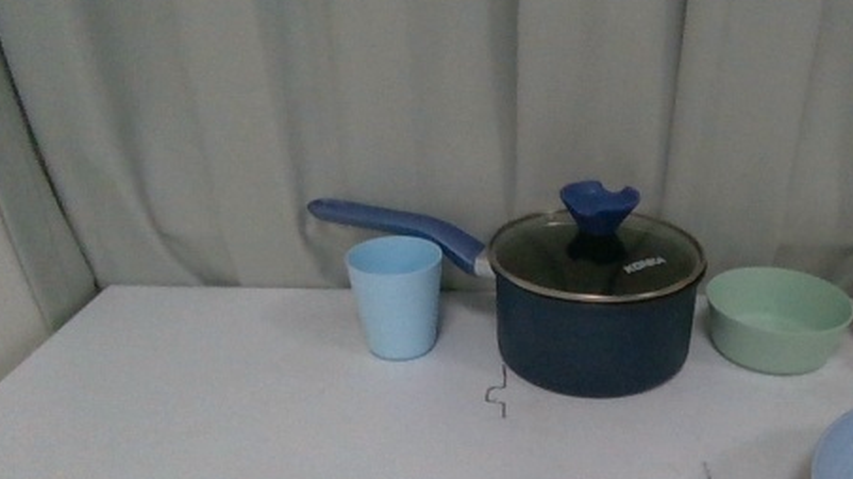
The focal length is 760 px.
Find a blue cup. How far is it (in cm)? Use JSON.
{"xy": [393, 268], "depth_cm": 63.1}
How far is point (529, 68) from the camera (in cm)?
57.7
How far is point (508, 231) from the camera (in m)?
0.611
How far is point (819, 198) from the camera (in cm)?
65.3
